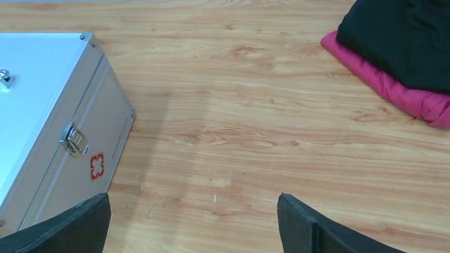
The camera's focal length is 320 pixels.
Could you estimate how far the small chrome latch at (72, 139) is from the camera (inches)? A rough figure will do.
Answer: 14 inches
How far must you still advance to be level with the case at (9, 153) (inches)? A rough figure will do.
Answer: 5 inches
How far is the case displaced sideways from the gripper fingers (inches)? A rough figure will do.
Answer: left: 7 inches
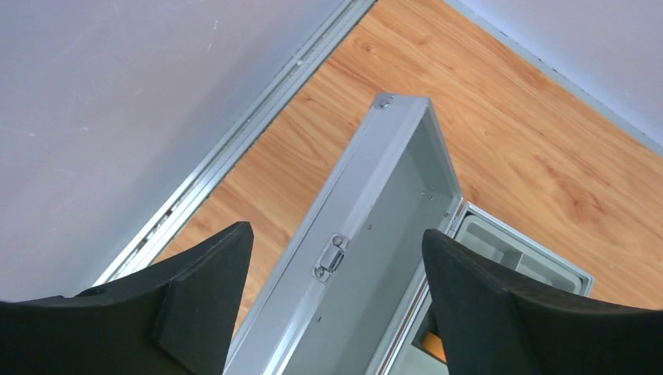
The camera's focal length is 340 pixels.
Could you estimate how far the case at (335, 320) is from the camera (inches)? A rough figure will do.
Answer: 12 inches
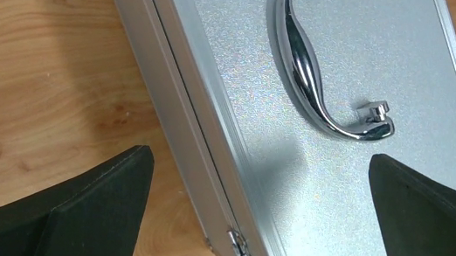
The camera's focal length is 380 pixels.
Could you estimate how far the case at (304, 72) is from the camera (inches)? A rough figure will do.
Answer: 7 inches
